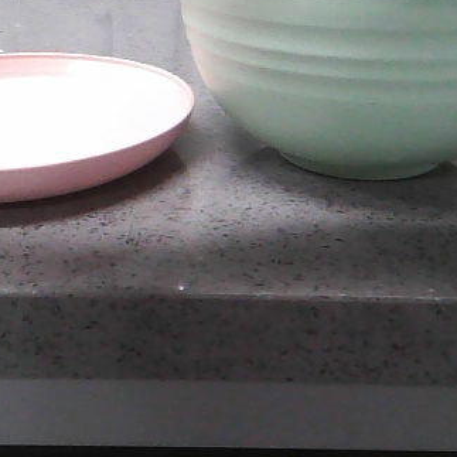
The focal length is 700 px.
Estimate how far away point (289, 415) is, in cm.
29.5
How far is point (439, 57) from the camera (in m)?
0.263
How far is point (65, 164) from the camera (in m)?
0.290
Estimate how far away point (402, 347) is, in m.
0.257
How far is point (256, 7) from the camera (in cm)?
27.5
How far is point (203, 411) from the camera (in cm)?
29.6
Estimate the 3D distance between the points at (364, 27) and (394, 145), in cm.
5.7
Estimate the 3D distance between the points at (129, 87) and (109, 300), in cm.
21.7
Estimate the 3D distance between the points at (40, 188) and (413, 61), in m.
0.158
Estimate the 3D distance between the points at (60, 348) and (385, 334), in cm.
12.1
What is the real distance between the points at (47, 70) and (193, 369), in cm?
26.3
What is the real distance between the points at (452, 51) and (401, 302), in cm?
9.6
